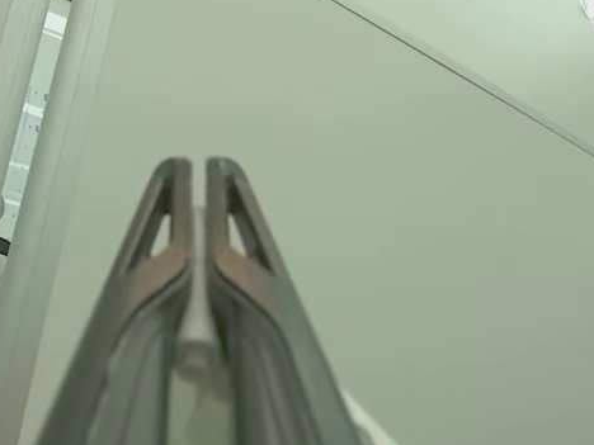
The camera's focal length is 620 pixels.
### Find a metal post. Give the pixel, then the depth in m.
(47,154), 0.47 m

### More than 0.92 m between the camera and the point at (53,180)? Answer yes or no.
no

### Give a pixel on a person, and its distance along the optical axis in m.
I'd need a view that shows the person, and this one doesn't.

### What's the depth of the point at (191,17) in this frame, in m? Round it.
0.58 m.

